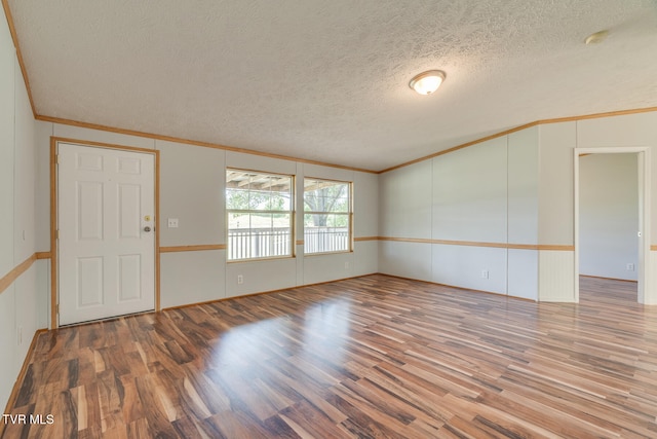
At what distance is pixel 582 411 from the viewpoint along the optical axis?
1.78 meters

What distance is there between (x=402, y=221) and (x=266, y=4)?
16.0 ft

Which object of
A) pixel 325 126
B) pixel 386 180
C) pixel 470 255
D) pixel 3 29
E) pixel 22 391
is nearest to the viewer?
pixel 3 29

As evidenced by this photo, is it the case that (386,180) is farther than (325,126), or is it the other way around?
(386,180)

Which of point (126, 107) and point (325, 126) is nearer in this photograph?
point (126, 107)

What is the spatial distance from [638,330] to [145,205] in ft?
19.2

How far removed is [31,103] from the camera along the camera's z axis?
2.75 m

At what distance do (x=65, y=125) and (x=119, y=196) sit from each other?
0.91m

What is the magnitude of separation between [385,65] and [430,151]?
312cm

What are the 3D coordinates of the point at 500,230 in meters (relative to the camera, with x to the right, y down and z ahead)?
(2.75, 0.18, 4.59)

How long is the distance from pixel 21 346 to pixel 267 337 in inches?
74.4

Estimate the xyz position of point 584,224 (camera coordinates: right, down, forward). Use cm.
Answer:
(527, 11, 590)

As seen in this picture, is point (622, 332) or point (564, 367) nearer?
point (564, 367)

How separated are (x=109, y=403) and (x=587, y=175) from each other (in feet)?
26.6

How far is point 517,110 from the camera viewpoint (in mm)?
3725

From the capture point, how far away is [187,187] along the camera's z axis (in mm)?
3986

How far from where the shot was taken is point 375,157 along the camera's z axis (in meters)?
5.46

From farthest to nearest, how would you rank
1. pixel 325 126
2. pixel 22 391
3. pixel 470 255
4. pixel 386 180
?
pixel 386 180 → pixel 470 255 → pixel 325 126 → pixel 22 391

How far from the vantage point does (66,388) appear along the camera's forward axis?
2037 millimetres

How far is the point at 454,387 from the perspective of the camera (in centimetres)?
204

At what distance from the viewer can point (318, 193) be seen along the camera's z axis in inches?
220

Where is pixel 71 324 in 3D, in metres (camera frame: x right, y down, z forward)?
(-2.88, 1.17, 3.21)

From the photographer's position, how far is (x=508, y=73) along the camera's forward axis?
280 centimetres
